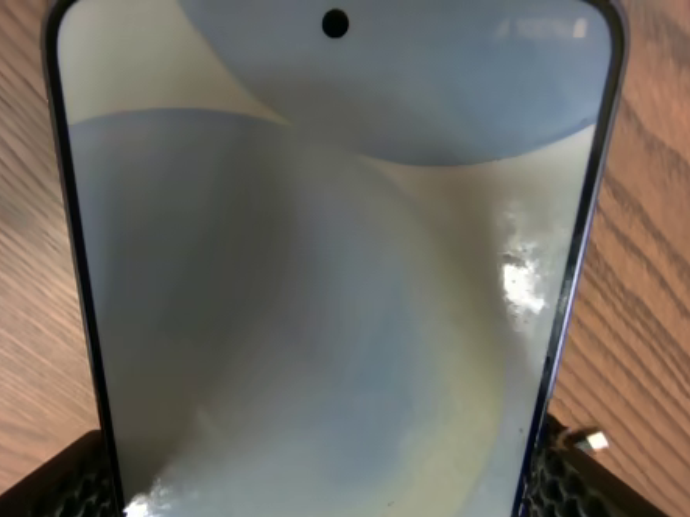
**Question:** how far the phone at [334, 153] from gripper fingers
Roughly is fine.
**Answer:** Roughly 6 cm.

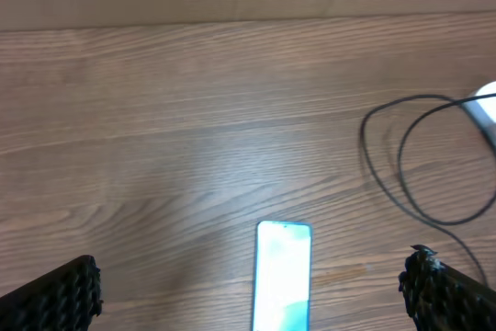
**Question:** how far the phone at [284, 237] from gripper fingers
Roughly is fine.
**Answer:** Roughly 33 cm.

